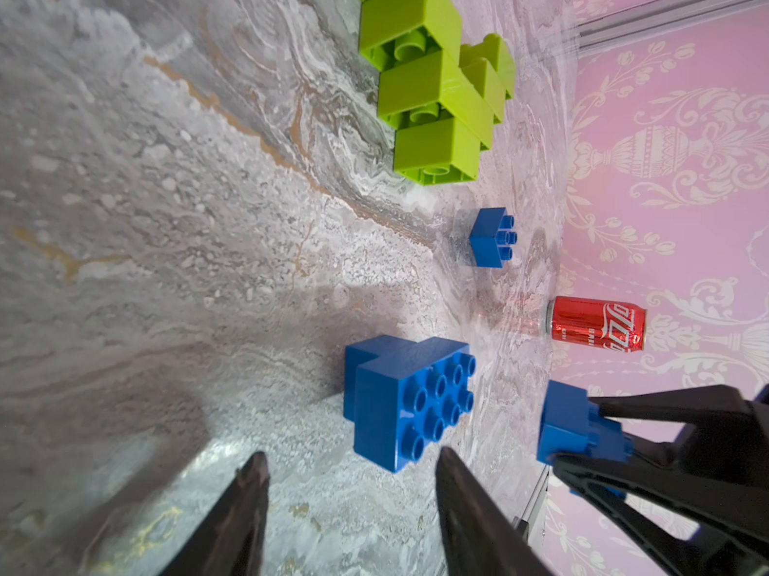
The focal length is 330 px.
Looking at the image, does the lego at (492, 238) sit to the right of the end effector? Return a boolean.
true
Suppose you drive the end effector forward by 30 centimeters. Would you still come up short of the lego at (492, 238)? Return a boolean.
false
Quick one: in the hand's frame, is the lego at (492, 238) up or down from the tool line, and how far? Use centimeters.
up 0.4 centimeters
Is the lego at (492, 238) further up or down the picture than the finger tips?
up
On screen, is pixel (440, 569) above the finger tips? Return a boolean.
false
